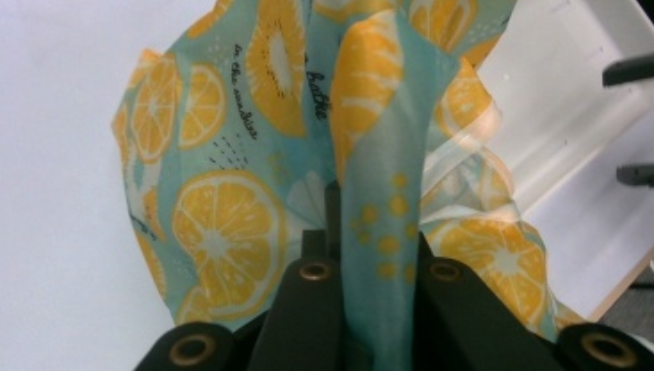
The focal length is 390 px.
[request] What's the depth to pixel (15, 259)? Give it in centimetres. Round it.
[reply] 25
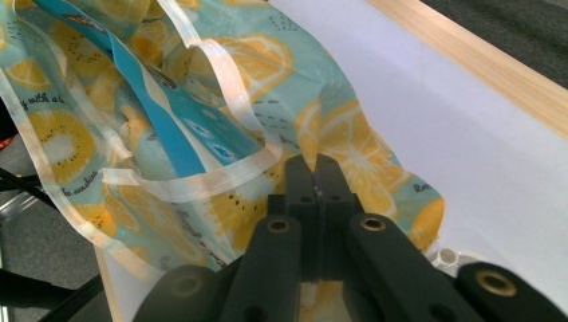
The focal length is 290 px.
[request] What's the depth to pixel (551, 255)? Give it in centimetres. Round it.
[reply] 26
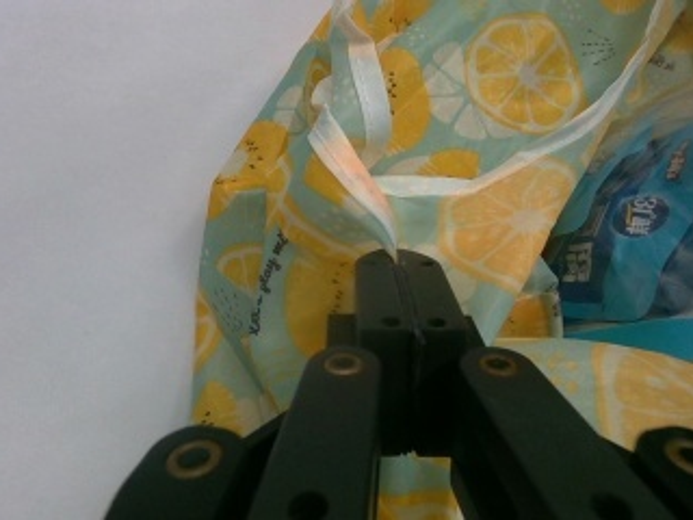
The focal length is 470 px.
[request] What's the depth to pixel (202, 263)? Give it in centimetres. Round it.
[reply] 17
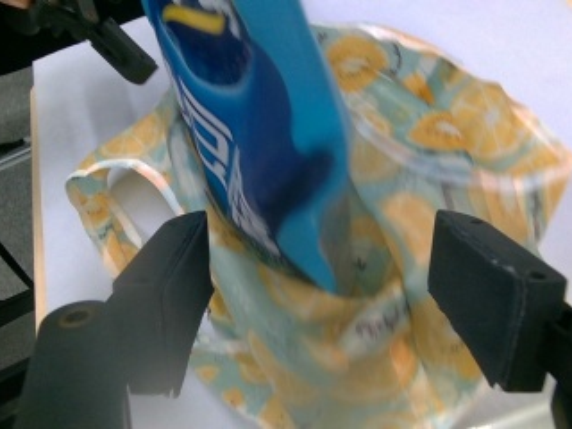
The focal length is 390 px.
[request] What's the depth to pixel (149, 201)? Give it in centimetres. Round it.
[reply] 30
